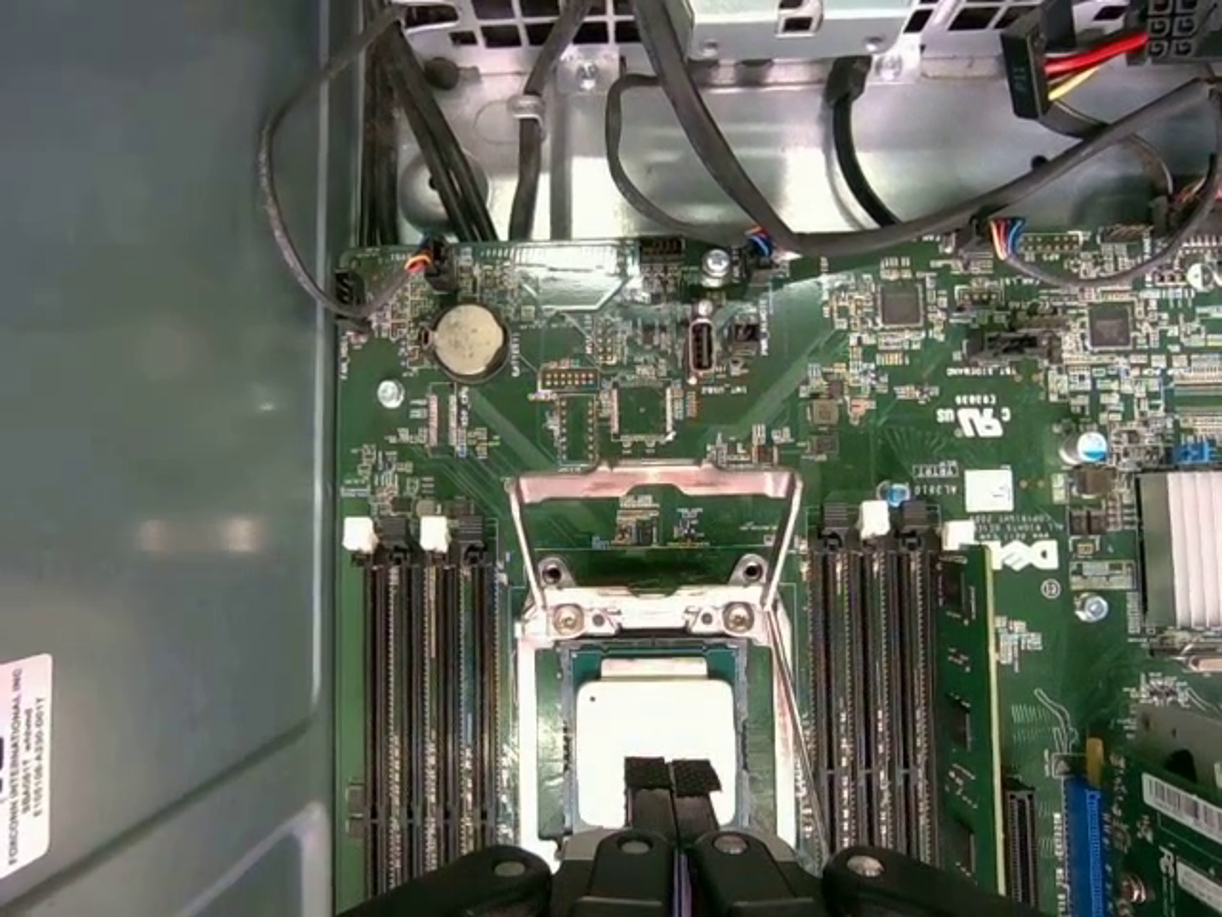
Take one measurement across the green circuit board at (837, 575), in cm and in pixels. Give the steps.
Real size ≈ 22.4 cm
Edges: (338, 575), (1140, 575)
Size in pixels = 1140 - 338 = 802 px
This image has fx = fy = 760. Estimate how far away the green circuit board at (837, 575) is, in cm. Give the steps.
Depth = focal length * real size / size in pixels = 760 * 22.4 / 802 = 21.2 cm
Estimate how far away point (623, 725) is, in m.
0.202
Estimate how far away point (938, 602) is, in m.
0.201
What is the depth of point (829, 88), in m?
0.230
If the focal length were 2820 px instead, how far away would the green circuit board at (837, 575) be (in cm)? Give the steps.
Depth = focal length * real size / size in pixels = 2820 * 22.4 / 802 = 78.8 cm
